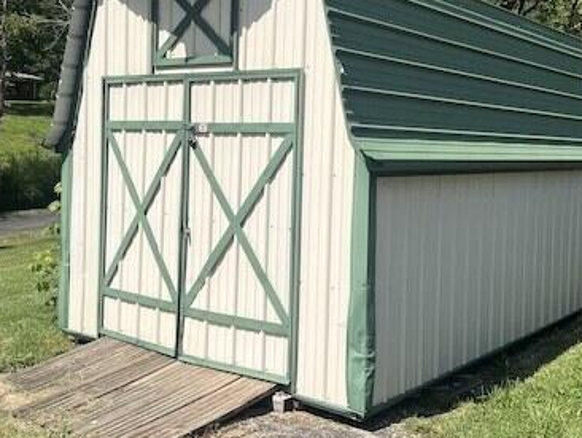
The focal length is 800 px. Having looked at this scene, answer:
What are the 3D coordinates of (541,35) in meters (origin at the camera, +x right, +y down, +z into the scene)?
(2.95, -2.16, 9.50)

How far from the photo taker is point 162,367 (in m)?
6.63

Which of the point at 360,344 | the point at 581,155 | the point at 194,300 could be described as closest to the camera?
the point at 360,344

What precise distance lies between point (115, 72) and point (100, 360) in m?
2.56

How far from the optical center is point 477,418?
19.1ft

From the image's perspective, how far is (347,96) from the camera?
565cm

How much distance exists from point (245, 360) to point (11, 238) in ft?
44.8

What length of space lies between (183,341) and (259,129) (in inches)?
75.5

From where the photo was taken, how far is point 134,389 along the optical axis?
621 centimetres

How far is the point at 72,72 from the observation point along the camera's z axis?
7.37 metres

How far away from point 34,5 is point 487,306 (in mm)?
24675

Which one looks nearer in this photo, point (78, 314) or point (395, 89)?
point (395, 89)

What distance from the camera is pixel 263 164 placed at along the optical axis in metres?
6.14

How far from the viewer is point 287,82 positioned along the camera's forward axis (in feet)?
19.6

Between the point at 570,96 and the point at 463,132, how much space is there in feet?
11.4

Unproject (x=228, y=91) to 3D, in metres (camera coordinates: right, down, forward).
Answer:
(-0.50, -1.02, 6.31)

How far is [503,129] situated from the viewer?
7.76 meters

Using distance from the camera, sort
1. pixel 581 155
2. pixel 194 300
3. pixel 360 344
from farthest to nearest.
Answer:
pixel 581 155, pixel 194 300, pixel 360 344

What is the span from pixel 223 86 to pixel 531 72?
4.20 m

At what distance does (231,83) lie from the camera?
627cm

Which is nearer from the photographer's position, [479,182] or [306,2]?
[306,2]

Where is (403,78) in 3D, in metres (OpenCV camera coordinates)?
(0.89, -1.12, 6.36)
